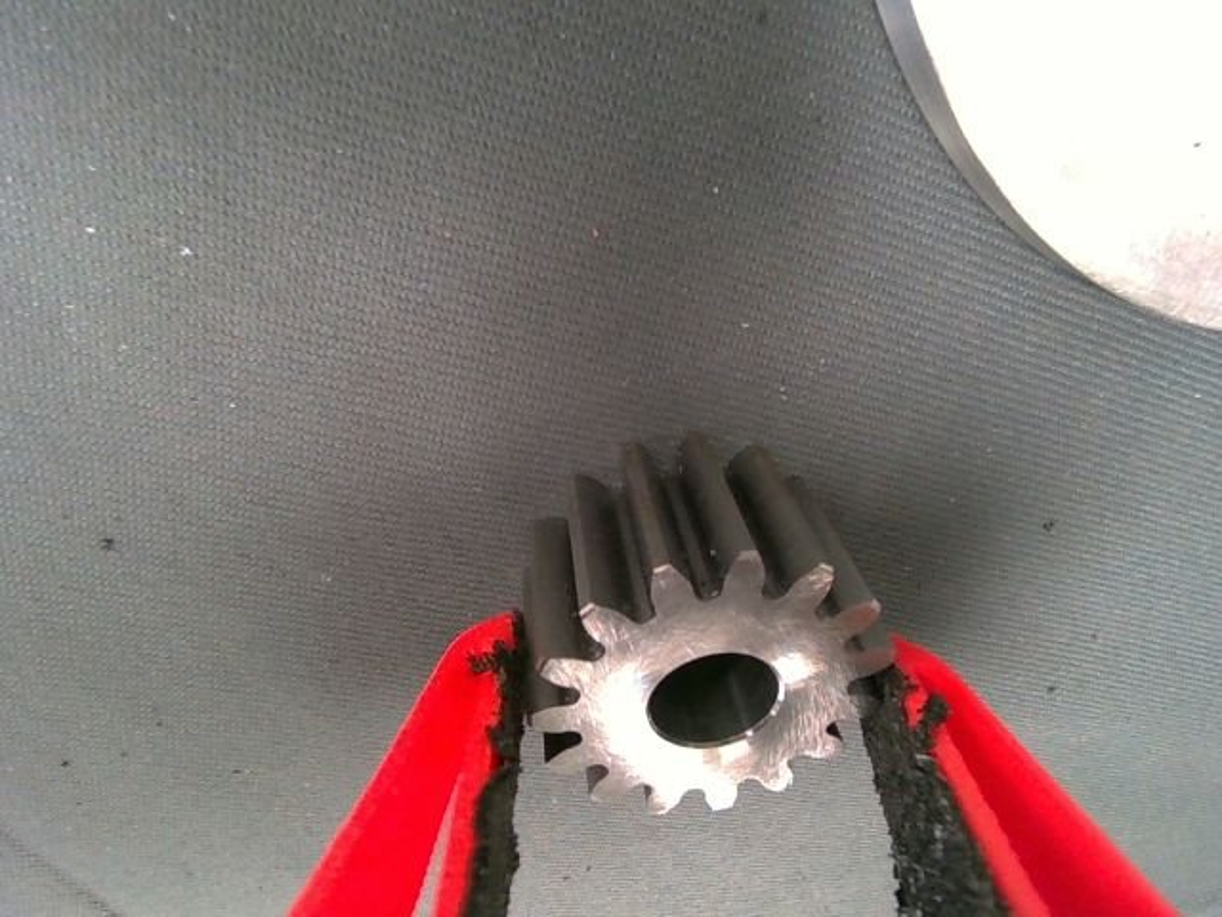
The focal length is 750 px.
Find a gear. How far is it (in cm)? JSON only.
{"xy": [701, 616], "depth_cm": 7.6}
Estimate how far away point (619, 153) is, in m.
0.07
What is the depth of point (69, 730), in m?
0.10
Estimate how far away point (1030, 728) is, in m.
0.14
